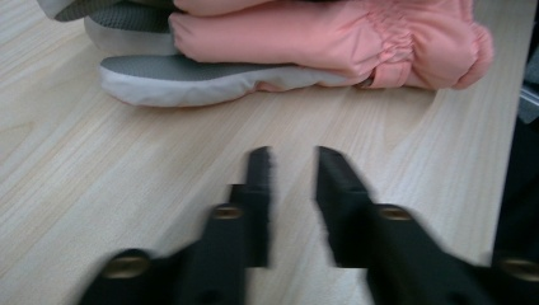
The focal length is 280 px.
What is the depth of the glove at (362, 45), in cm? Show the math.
Physical size ≈ 18.0 cm
Opposite edges: (138, 55), (490, 40)
Size in pixels = √((490 - 138)² + (55 - 40)²) = 352 px
Depth = focal length × physical size / size in pixels = 280 × 18.0 / 352 = 14.3 cm
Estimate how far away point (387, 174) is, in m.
0.154
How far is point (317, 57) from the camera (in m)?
0.138
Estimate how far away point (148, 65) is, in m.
0.133
